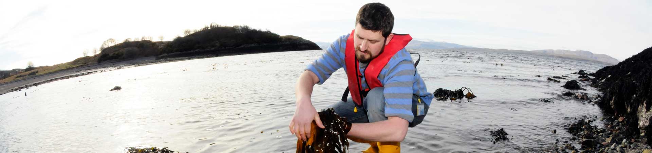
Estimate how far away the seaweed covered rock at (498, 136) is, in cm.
527.7
